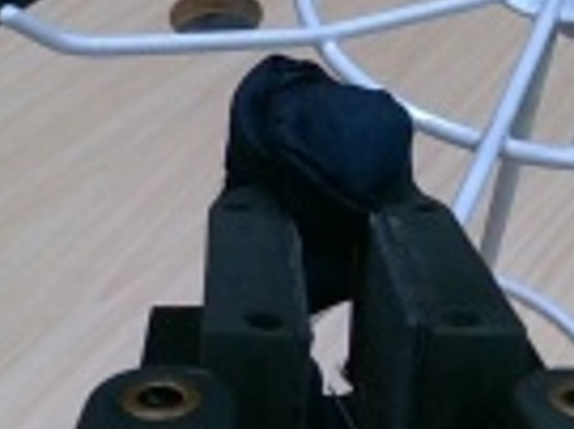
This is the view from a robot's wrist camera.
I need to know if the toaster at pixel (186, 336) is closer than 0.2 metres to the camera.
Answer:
no toaster in view
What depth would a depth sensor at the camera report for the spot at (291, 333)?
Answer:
0.08 metres
